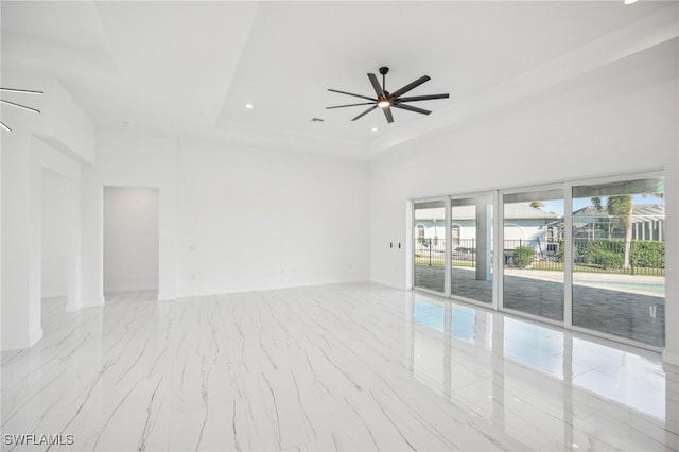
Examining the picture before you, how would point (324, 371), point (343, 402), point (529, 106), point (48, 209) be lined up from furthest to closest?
1. point (48, 209)
2. point (529, 106)
3. point (324, 371)
4. point (343, 402)

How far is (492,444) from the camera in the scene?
80.4 inches

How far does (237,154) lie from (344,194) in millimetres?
2837

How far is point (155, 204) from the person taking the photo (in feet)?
23.6

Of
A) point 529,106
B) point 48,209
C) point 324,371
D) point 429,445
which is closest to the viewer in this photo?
point 429,445

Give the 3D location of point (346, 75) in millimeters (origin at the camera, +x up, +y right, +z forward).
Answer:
(2073, 95, 4215)

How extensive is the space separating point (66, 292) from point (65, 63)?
4868 mm

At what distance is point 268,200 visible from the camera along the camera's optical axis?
23.6ft

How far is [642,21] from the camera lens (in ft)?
10.2

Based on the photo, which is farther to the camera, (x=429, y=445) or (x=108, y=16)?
(x=108, y=16)

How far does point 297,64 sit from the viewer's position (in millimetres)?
3938

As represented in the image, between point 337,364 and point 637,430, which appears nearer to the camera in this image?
point 637,430

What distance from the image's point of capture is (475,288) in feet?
19.7

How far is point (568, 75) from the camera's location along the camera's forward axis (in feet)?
12.3

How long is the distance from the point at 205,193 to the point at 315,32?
14.6 ft

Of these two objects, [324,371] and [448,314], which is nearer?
[324,371]

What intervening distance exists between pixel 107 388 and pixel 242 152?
5245 millimetres

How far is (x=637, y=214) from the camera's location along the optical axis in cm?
379

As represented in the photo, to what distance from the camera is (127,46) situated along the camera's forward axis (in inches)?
123

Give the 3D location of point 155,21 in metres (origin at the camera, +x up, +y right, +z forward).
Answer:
(1.85, -1.67, 2.77)

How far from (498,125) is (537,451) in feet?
15.2

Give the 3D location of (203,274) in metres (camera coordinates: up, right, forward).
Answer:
(-1.03, -2.91, 6.51)

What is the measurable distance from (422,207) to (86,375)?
20.4ft
